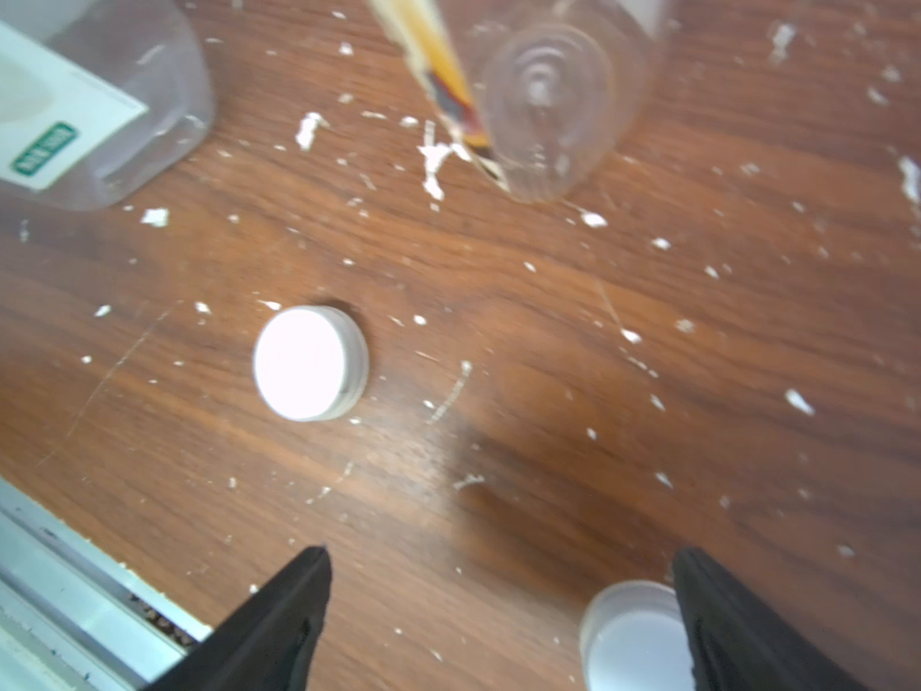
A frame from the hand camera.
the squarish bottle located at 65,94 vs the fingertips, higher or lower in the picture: higher
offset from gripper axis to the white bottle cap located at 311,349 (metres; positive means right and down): -0.065, -0.025
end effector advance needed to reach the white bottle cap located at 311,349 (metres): 0.063
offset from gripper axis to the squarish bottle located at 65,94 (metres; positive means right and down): -0.147, -0.101
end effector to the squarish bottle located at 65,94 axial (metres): 0.093
